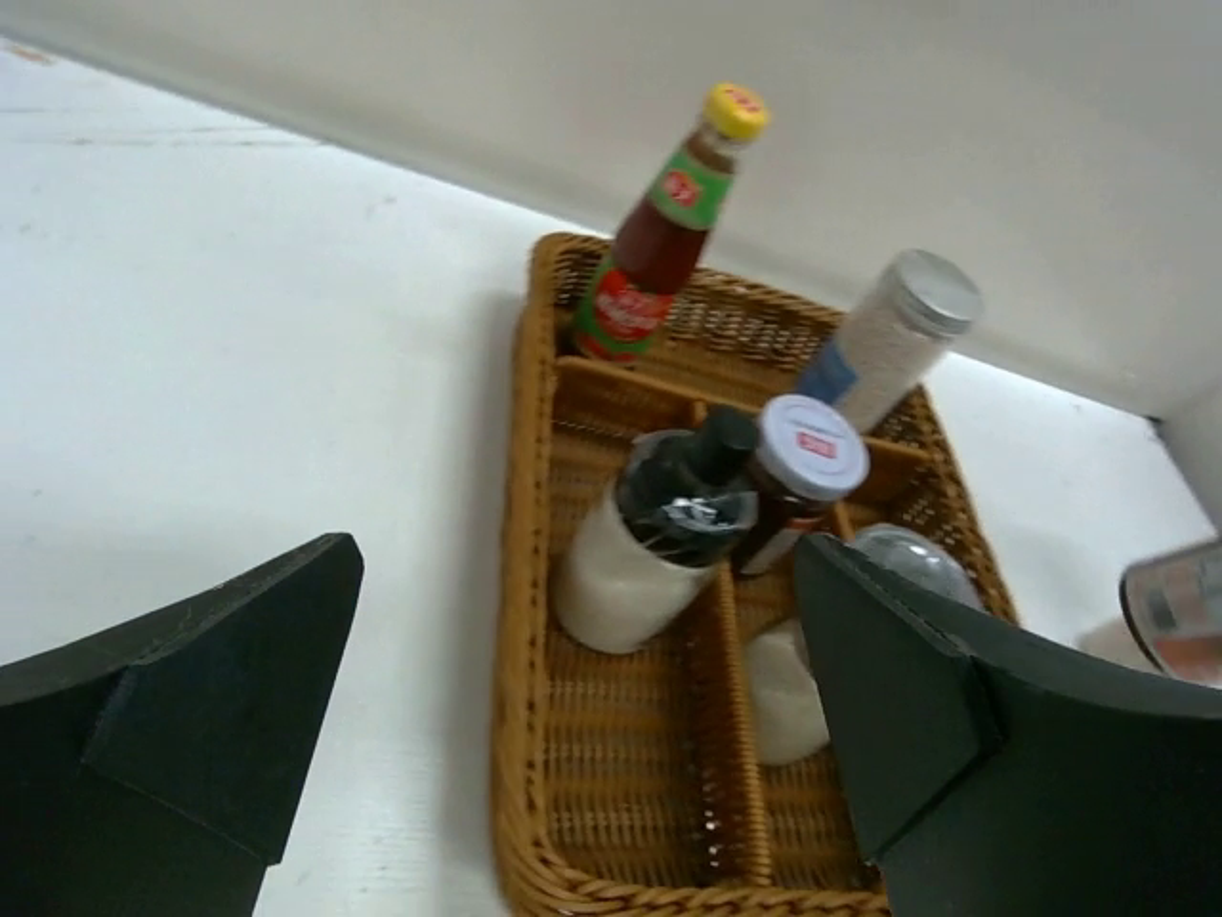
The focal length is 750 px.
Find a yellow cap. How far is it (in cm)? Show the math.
Location: (736, 109)
Edges: (713, 88), (758, 132)
Apparent size = √((758 − 713)² + (132 − 88)²) = 63 px
Actual size ≈ 3.1 cm
Depth = focal length × actual size / apparent size = 750 × 3.1 / 63 = 36.9 cm
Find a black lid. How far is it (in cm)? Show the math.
Location: (722, 444)
Edges: (699, 476), (743, 413)
Apparent size = √((743 − 699)² + (476 − 413)²) = 77 px
Actual size ≈ 3.0 cm
Depth = focal length × actual size / apparent size = 750 × 3.0 / 77 = 29.2 cm
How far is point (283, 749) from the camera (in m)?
0.12
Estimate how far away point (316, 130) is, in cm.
57.1
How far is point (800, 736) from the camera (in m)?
0.34
